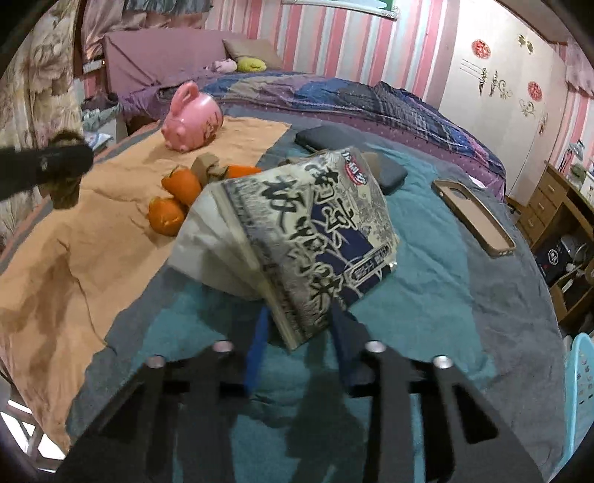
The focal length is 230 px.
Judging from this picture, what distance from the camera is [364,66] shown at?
6.346 feet

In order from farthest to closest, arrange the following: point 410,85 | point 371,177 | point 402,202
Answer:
point 410,85 > point 402,202 > point 371,177

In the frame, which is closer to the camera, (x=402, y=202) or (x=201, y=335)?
(x=201, y=335)

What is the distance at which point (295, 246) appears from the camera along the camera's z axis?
4.58 inches

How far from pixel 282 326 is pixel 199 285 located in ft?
0.205

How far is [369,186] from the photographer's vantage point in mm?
152

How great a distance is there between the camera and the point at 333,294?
12.4cm

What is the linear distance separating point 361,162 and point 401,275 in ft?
0.296

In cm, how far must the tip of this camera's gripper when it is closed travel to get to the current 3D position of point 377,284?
6.2

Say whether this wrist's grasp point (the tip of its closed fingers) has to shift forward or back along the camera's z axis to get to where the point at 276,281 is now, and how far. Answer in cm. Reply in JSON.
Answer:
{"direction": "back", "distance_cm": 1.8}

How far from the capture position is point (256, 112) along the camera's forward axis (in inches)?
16.18

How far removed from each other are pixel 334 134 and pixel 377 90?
1.575m

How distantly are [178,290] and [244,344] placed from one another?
7.7 centimetres

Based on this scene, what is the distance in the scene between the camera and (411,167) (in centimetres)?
30.2

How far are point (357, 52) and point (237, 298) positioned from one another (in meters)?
2.853

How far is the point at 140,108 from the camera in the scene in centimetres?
87.1

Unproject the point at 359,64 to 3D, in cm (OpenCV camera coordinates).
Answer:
(69.4, -202.7, 193.7)

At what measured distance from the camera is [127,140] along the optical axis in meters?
0.293

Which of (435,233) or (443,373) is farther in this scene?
(435,233)

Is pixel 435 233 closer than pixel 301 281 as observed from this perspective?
No

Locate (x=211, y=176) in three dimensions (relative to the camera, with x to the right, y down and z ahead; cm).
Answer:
(-7.2, -5.6, 17.6)

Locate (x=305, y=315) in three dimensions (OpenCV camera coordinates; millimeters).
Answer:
(4, 37, 115)

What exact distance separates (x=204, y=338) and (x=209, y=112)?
281mm

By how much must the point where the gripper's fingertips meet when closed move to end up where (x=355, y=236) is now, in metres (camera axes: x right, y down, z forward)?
(0.034, -0.041, 0.007)

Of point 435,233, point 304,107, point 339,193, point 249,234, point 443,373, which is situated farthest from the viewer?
point 304,107

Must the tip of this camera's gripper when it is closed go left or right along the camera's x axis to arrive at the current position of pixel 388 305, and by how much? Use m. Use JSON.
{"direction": "right", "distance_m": 0.060}

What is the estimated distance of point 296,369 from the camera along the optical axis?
0.106 meters
